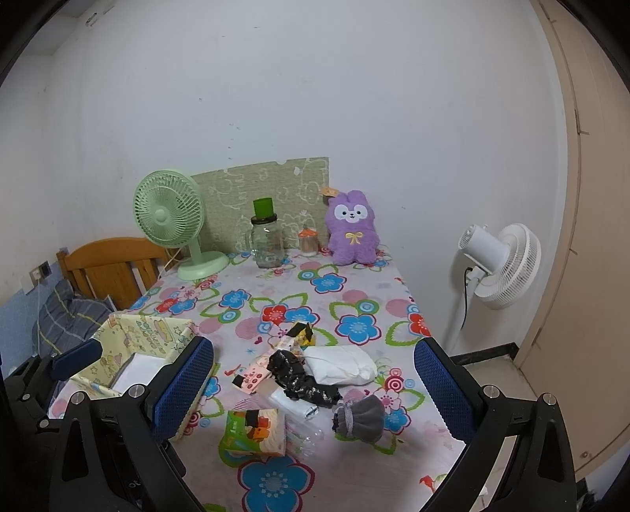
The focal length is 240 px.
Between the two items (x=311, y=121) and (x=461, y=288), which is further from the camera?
(x=461, y=288)

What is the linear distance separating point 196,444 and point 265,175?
69.0cm

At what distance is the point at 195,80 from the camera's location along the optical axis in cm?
53.3

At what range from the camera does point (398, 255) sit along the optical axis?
2.568 ft

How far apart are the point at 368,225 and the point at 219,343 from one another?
1.543 feet

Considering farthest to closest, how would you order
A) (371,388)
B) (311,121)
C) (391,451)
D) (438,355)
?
(311,121), (371,388), (391,451), (438,355)

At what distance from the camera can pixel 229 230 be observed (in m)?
0.771

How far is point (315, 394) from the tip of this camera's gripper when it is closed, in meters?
0.179

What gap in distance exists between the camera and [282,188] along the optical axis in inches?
27.83

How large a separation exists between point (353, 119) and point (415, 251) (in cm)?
47.0

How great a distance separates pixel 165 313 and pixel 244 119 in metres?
0.583

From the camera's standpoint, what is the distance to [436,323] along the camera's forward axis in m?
0.907

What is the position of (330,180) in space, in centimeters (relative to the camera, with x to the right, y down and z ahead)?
(5.3, -26.5, 68.9)

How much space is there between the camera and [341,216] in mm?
640

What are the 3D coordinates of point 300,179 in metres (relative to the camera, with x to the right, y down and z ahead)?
(-0.036, -0.269, 0.692)

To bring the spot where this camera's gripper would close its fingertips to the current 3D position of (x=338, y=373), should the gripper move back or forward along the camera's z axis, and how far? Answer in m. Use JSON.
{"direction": "forward", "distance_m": 0.153}

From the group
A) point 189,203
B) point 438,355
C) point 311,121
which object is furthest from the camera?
point 311,121

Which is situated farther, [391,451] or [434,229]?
[434,229]

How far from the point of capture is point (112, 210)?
73.0 centimetres

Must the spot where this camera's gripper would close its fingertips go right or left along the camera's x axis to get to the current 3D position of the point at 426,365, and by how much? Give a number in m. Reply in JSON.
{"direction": "right", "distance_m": 0.052}

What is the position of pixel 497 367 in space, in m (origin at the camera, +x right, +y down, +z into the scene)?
(1.039, 0.550, 0.984)

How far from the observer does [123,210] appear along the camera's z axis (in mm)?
733

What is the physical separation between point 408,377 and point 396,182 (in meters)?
0.576

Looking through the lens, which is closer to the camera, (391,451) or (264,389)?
(391,451)

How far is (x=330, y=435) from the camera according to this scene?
0.239 metres

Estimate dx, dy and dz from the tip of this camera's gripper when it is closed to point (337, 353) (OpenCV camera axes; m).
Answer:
(0.033, 0.080, 0.194)

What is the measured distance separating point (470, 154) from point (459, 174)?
8.8 centimetres
